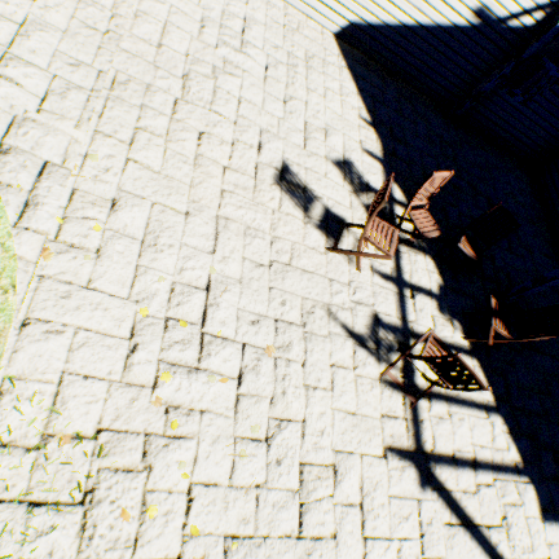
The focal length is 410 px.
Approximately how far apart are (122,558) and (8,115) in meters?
4.07

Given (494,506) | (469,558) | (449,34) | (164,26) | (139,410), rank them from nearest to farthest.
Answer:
(139,410), (469,558), (494,506), (164,26), (449,34)

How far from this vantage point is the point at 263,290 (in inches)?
187

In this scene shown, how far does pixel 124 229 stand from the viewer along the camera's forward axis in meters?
4.16

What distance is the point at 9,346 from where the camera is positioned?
126 inches

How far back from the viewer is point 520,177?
1039 centimetres

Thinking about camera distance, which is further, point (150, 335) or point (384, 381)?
point (384, 381)

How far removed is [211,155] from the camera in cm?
522

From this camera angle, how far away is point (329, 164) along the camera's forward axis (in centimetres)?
644

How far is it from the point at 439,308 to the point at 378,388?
202 cm

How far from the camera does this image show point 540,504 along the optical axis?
18.8 feet

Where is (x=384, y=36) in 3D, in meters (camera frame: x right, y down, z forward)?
(2.06, -4.76, 8.30)

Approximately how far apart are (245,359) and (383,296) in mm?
2456

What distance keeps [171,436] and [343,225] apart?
3.65 m

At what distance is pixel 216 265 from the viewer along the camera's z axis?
456cm

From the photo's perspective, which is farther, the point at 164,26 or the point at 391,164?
the point at 391,164

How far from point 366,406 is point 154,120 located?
422 cm

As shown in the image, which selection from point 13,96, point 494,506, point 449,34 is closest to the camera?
point 13,96

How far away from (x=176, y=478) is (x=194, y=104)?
14.6 ft

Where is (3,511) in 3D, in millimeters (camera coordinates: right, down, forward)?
(-1903, 1601, 2778)

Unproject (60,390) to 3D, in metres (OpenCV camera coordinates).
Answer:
(-1.76, 0.89, 3.27)

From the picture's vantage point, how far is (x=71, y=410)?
325 cm

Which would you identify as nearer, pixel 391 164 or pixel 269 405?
pixel 269 405
